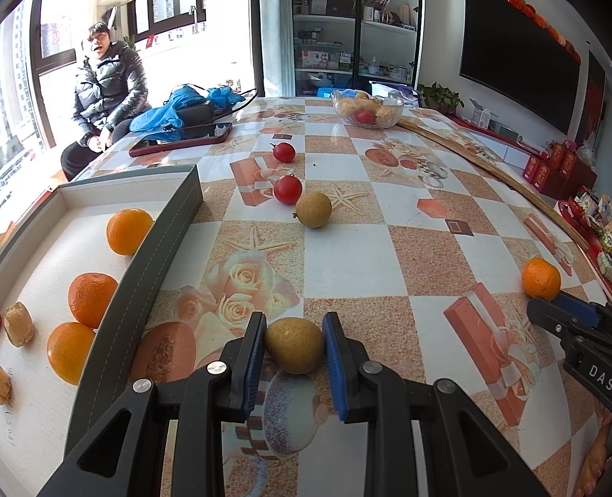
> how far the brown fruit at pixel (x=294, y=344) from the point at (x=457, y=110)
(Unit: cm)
In the real scene, the brown fruit at pixel (x=294, y=344) and the point at (x=457, y=110) are separated by 243.2 cm, point to point.
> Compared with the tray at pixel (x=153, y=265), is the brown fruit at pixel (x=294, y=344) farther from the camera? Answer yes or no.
No
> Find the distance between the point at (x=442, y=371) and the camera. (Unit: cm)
From where the picture was taken, the point at (x=442, y=371) is about 10.7 cm away.
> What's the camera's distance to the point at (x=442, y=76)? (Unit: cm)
In this image, the depth of the point at (x=442, y=76) is roughly 148.2 cm.
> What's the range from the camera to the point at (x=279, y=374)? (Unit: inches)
The range from the camera to the point at (x=279, y=374) is 4.2 in.
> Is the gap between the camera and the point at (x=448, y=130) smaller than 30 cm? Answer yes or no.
No
